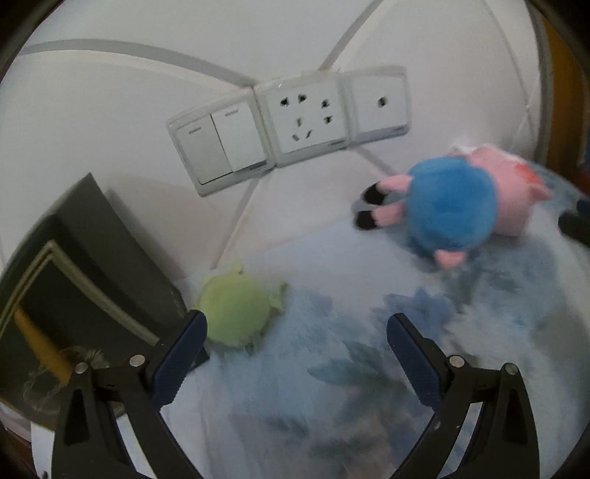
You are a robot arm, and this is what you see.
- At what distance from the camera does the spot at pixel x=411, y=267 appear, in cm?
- 20.6 cm.
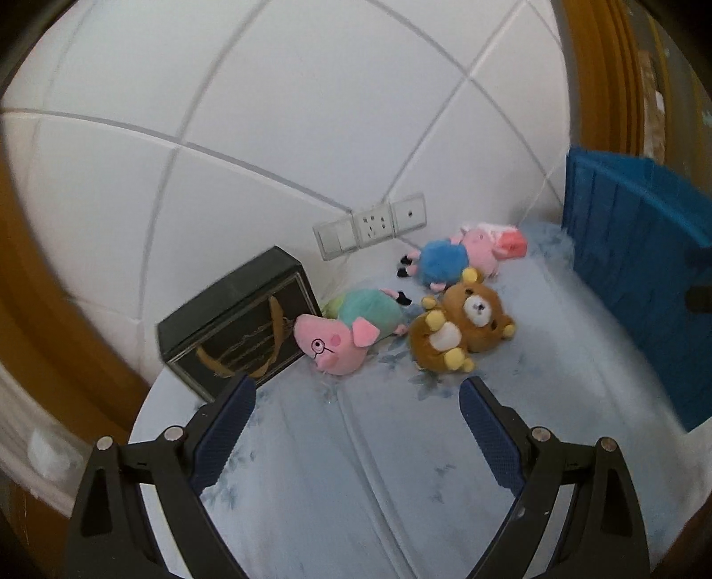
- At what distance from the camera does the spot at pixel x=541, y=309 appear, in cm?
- 46.9 cm.
